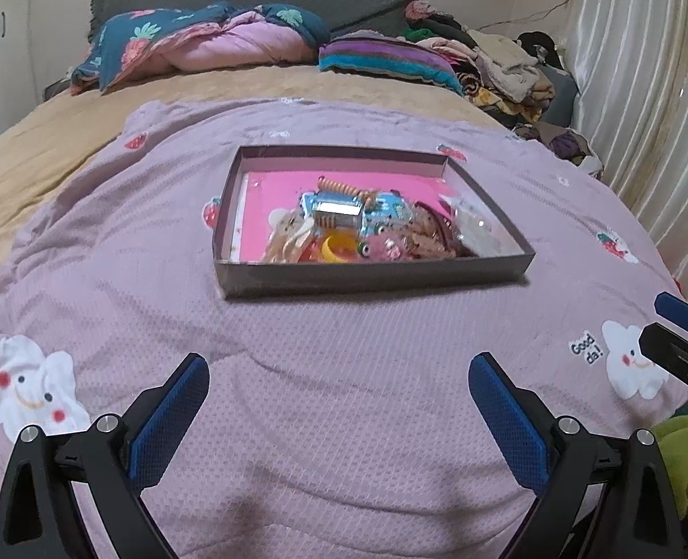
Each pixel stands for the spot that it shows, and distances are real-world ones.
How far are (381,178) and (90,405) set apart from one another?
41.9 cm

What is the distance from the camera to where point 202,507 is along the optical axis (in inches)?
5.28

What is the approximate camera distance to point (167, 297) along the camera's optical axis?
23.1cm

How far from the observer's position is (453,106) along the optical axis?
35.39 inches

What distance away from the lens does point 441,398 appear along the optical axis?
208mm

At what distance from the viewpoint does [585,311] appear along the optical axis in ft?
0.941

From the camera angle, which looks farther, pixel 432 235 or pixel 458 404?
pixel 432 235

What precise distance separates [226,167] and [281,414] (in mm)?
329

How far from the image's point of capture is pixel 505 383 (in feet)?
0.289

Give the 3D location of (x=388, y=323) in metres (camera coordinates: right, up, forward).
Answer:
(0.036, -0.035, 0.252)

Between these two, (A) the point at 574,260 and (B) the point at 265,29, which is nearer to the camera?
(A) the point at 574,260

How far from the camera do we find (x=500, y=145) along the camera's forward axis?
642 millimetres

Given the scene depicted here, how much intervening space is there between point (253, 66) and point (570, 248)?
1.282 metres

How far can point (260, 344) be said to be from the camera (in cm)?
22.3

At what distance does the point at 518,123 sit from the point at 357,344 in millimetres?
1879

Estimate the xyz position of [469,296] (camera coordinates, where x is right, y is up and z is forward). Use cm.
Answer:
(11.7, -1.7, 28.2)

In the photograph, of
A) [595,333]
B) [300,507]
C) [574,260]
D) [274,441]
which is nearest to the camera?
[300,507]
